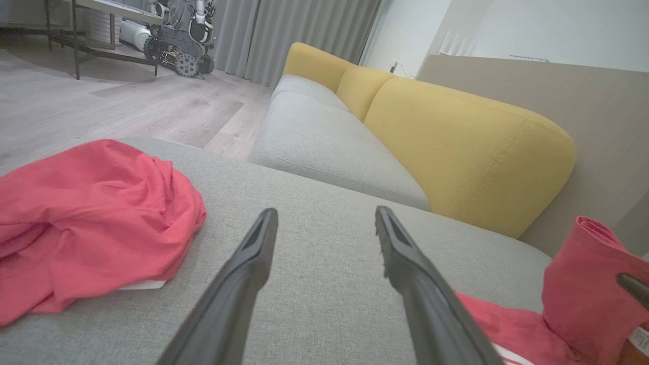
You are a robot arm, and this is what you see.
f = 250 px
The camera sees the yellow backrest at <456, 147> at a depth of 31.7in.
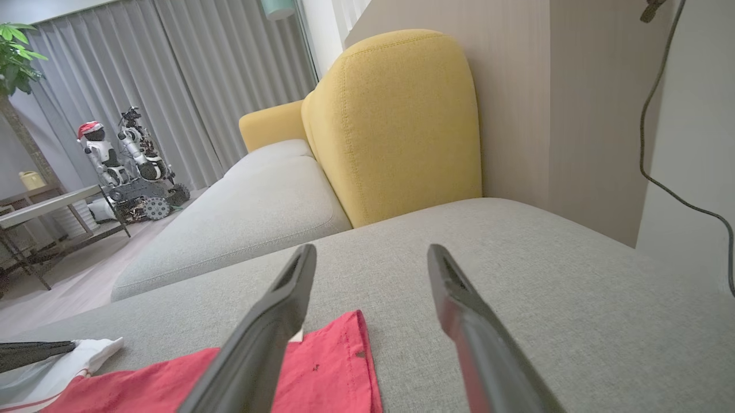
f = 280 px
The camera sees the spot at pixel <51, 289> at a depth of 63.0in.
